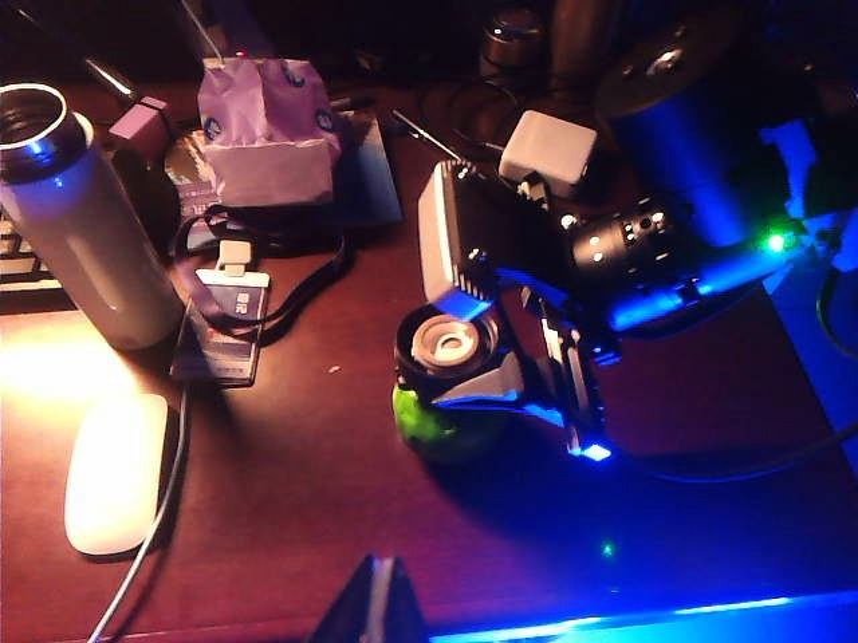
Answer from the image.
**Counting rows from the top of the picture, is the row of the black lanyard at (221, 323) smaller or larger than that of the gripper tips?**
smaller

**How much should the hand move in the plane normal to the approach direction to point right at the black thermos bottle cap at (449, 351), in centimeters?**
right by 1.2 cm / down by 11.3 cm

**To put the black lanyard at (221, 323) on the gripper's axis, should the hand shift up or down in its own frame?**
down

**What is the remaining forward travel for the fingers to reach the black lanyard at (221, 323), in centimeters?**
~36.4 cm

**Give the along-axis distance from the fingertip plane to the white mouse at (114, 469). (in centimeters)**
~24.9 cm

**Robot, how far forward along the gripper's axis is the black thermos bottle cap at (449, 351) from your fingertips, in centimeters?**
~24.7 cm

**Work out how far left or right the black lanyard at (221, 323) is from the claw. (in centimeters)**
left by 17.1 cm

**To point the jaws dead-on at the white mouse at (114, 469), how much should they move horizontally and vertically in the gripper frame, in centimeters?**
left by 21.4 cm / down by 20.9 cm

